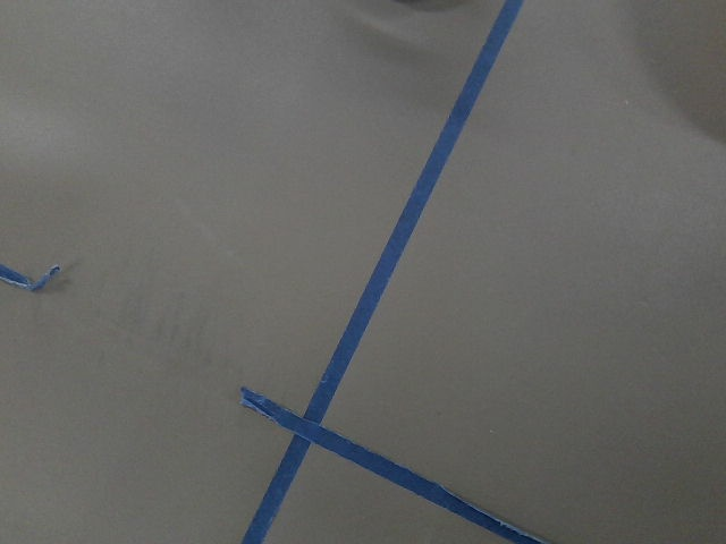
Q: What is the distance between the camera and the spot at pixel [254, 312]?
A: ~289 mm.
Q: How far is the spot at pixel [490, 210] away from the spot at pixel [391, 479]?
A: ~156 mm.
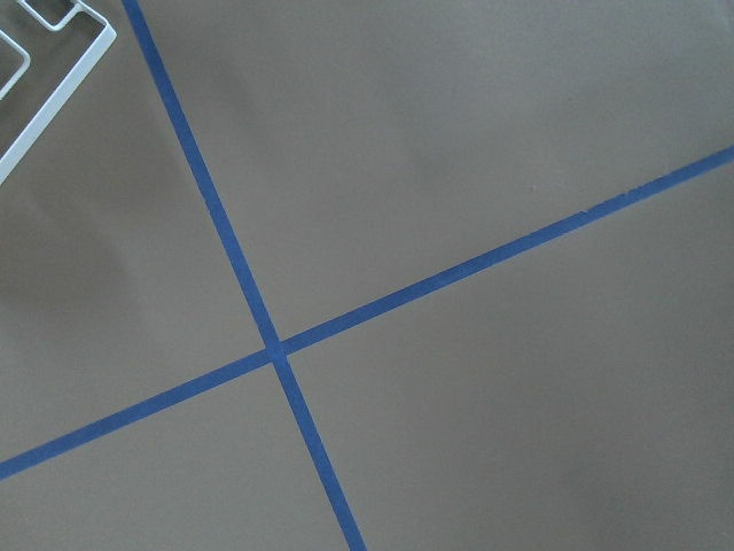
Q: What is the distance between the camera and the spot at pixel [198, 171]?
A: ~356 mm.
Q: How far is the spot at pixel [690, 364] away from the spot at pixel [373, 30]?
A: ~323 mm.
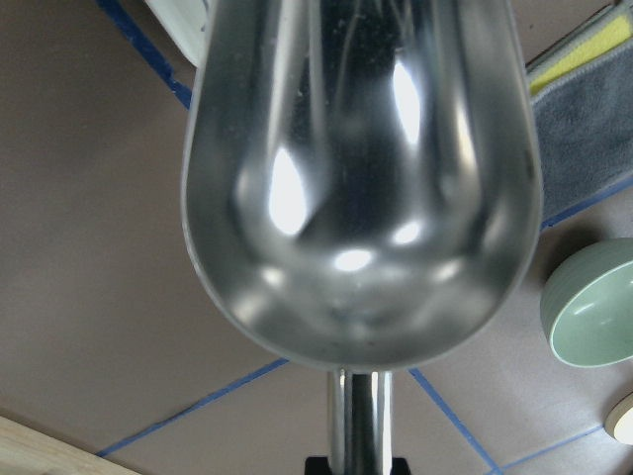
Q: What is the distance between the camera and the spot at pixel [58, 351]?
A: ~400 mm.
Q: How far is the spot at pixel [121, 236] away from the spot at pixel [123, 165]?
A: ~59 mm.
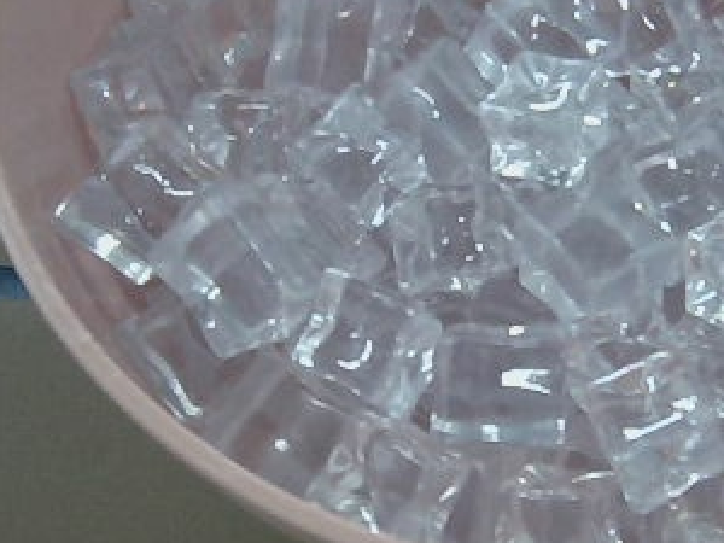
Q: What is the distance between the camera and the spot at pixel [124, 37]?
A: ~232 mm.
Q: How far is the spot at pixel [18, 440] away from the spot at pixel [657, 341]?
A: ~146 mm.
